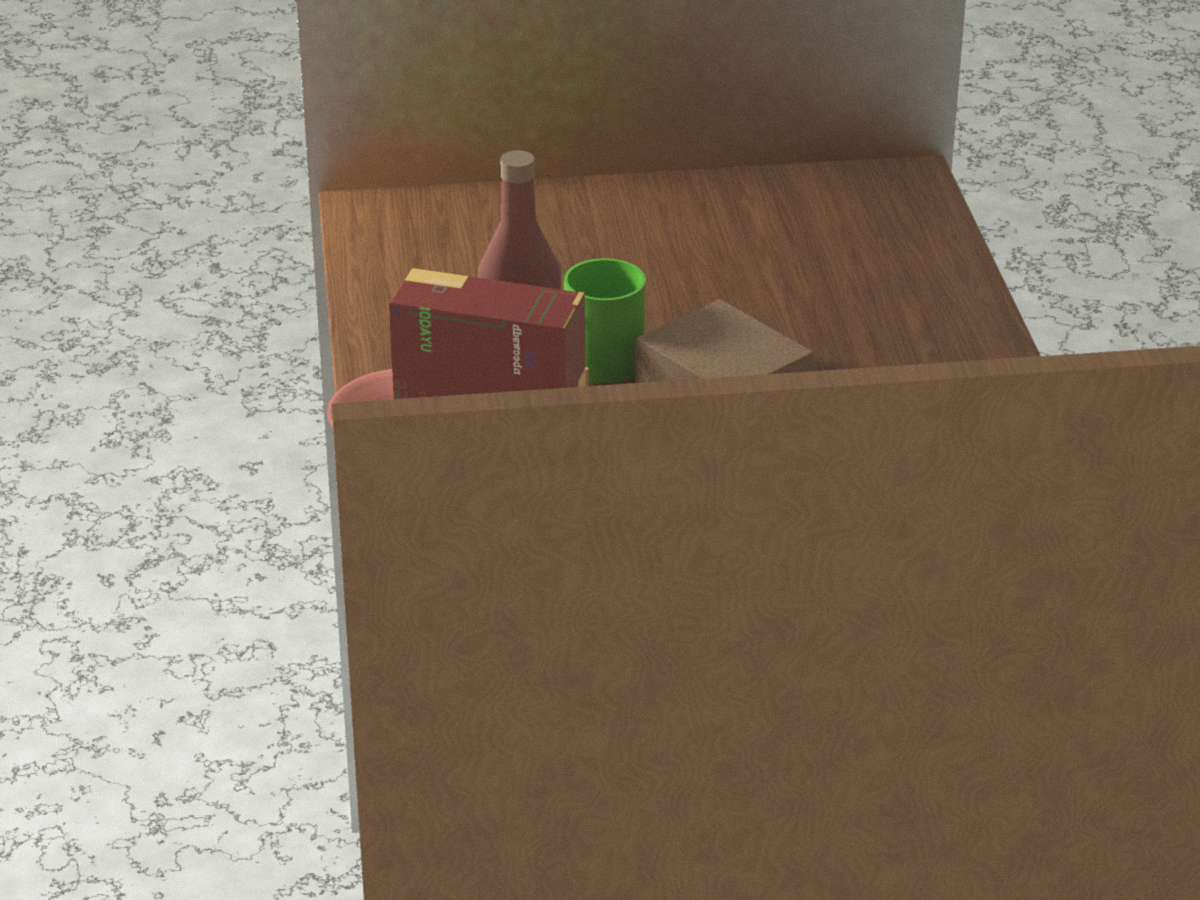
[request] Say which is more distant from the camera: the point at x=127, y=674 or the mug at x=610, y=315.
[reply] the point at x=127, y=674
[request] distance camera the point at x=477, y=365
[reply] 236 cm
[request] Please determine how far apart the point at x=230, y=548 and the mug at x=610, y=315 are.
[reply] 154 cm
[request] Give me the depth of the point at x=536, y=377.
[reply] 235 cm
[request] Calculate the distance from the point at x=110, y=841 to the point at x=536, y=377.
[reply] 141 cm
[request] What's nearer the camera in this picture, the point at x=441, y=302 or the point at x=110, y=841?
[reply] the point at x=441, y=302
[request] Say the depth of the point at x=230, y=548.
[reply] 404 cm
